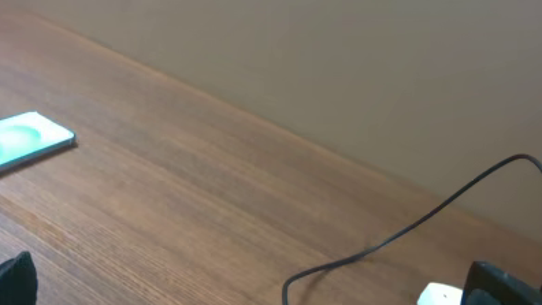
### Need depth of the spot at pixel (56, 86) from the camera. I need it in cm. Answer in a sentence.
In this image, the depth of the spot at pixel (56, 86) is roughly 54.8 cm.

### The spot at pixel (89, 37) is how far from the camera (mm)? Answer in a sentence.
The spot at pixel (89, 37) appears at a camera distance of 731 mm.

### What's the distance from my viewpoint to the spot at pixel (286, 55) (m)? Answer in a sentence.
The spot at pixel (286, 55) sits 0.625 m from the camera.

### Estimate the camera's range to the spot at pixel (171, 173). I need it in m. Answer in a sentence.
The distance from the camera to the spot at pixel (171, 173) is 0.467 m.

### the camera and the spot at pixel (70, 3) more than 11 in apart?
yes

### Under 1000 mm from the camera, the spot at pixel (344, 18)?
yes

